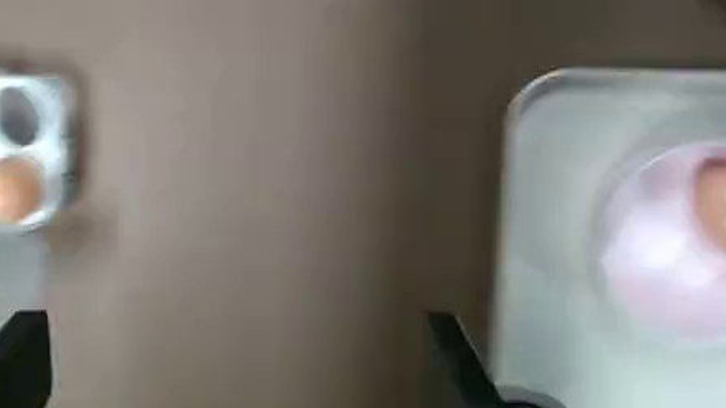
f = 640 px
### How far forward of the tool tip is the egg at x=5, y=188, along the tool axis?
23.9 cm

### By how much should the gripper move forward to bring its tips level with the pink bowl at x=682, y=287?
23.8 cm

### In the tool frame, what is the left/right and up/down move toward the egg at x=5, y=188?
16.4 cm left, then 2.6 cm down

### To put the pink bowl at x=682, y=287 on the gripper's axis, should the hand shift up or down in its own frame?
down

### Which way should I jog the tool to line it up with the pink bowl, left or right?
right

